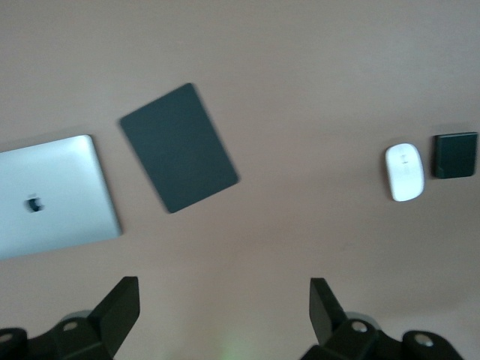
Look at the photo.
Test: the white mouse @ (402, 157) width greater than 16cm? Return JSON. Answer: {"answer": false}
